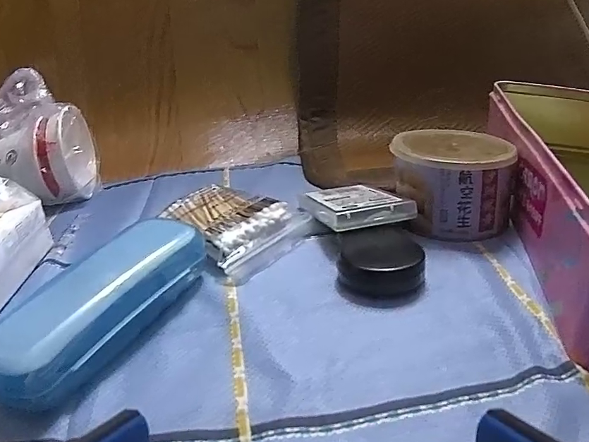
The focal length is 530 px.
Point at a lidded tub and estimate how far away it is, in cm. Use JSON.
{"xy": [452, 184], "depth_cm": 30.9}
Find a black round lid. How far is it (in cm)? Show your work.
Pixel: (381, 267)
Opposite edges: (336, 263), (424, 263)
Apparent size = 424 - 336 = 88 px
Actual size ≈ 4.7 cm
Distance from the camera = focal length · actual size / apparent size = 530 · 4.7 / 88 = 28.3 cm
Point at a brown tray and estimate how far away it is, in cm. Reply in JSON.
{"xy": [448, 46], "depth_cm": 49.3}
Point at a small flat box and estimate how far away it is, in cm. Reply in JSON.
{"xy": [360, 207], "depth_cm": 31.9}
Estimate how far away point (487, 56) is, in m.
0.500
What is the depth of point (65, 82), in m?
0.459
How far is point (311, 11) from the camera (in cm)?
47.5
